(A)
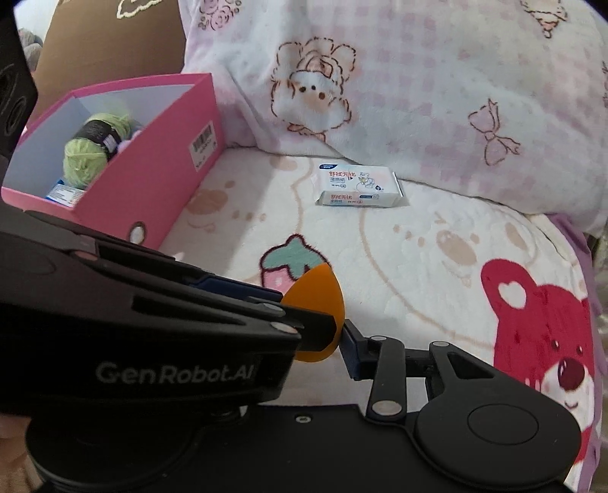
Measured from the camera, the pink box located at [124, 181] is 7.0 inches away.
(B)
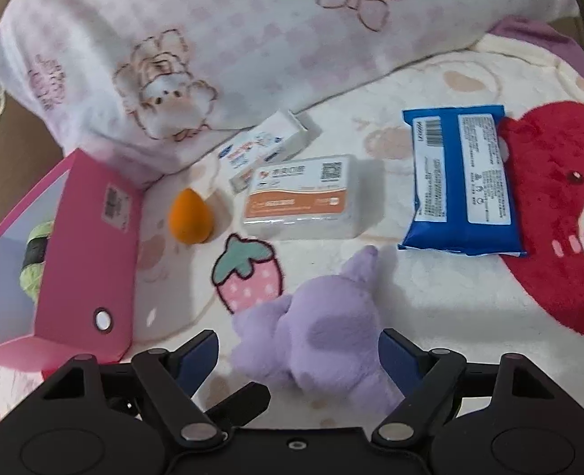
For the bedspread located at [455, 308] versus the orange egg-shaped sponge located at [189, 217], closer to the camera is the bedspread.
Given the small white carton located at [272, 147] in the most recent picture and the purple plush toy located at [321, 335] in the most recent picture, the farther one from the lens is the small white carton.
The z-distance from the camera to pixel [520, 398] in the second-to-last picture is 2.2 inches.
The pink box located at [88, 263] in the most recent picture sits 10.7 inches from the camera.
